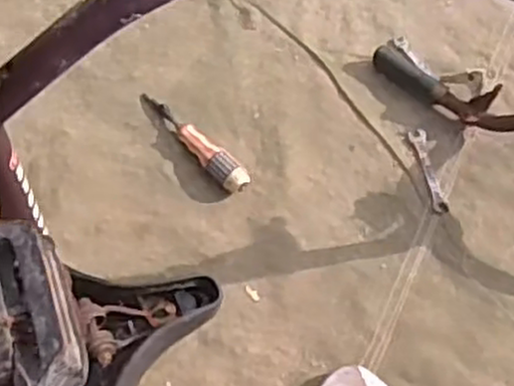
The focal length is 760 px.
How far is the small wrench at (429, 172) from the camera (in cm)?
93.6
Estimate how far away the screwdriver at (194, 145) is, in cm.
94.6
